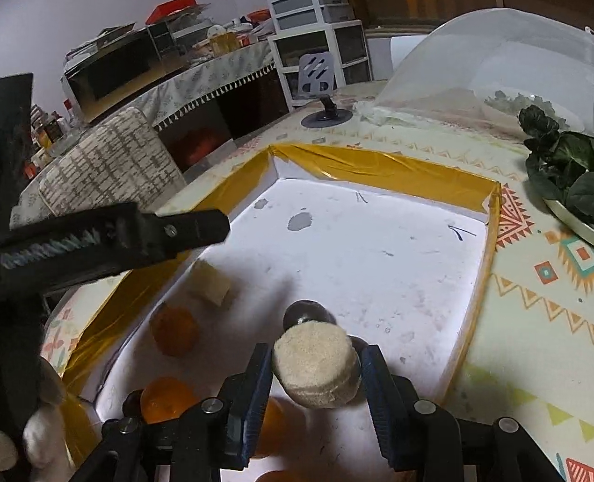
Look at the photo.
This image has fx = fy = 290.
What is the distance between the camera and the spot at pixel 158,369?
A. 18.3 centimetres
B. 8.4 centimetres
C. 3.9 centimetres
A
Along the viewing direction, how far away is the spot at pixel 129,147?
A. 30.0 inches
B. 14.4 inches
A
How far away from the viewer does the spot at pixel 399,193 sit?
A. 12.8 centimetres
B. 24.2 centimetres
B
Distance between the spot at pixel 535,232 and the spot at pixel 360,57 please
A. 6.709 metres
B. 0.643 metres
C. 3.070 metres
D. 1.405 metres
D
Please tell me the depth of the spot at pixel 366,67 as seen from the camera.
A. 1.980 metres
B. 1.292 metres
B
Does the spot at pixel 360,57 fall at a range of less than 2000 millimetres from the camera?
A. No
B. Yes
B
